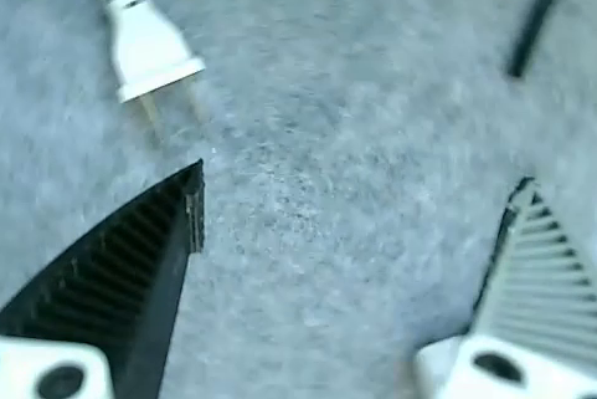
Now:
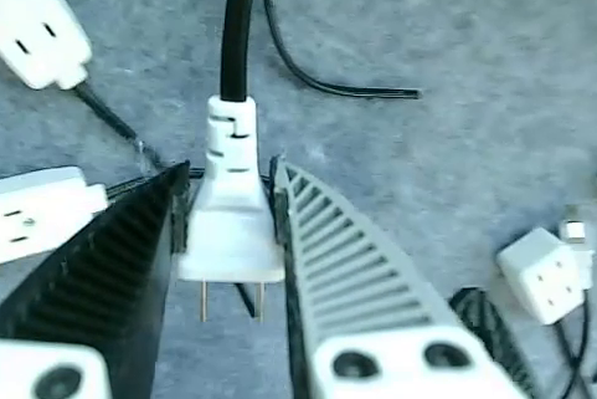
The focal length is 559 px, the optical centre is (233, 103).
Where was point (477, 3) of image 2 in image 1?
out of view
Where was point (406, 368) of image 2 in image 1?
on the gripper
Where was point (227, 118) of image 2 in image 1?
moved
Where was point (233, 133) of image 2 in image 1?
moved
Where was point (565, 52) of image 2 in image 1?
out of view
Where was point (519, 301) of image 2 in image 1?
out of view
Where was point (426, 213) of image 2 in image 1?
out of view
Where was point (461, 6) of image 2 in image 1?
out of view
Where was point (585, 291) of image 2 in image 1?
out of view
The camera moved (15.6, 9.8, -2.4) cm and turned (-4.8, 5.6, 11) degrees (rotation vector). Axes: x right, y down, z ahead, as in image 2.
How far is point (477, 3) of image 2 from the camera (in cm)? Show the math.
Match in image 1: out of view, so can't triangulate
Depth by eye: about 26.2 cm
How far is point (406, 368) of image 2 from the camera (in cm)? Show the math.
Match in image 1: it moves with the camera, so can't triangulate
Depth by eye: about 7.2 cm
